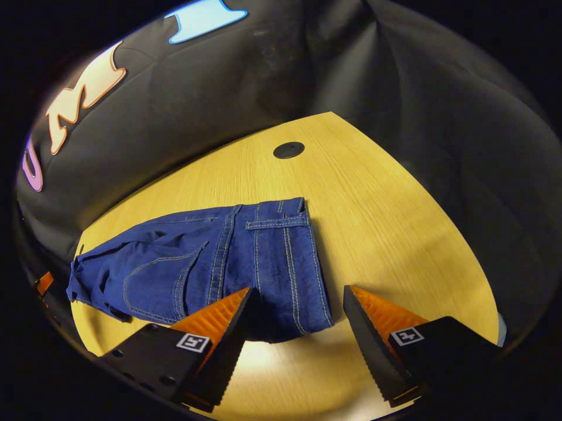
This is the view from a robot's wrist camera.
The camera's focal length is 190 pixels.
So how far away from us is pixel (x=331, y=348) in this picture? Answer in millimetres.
109 millimetres
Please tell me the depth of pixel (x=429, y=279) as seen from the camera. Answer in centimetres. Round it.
12 centimetres
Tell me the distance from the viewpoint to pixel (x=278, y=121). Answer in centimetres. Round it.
40 centimetres
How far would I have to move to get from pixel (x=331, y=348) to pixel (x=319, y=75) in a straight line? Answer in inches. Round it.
20 inches
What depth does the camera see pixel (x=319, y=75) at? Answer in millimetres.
306 millimetres
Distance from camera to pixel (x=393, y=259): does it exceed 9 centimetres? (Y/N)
Y
